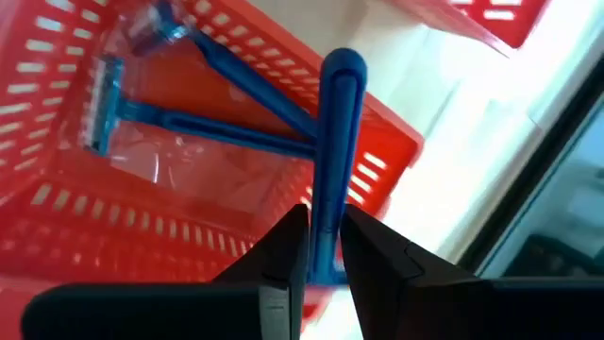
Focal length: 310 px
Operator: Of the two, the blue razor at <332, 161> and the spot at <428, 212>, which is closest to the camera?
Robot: blue razor at <332, 161>
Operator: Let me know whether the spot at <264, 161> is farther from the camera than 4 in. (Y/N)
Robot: Y
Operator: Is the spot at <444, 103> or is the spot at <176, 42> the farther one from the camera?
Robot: spot at <444, 103>
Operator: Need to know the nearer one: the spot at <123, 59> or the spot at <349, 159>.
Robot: spot at <349, 159>
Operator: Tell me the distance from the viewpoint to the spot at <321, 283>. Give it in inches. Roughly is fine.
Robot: 4
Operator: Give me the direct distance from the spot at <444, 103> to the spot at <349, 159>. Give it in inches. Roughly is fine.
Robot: 6
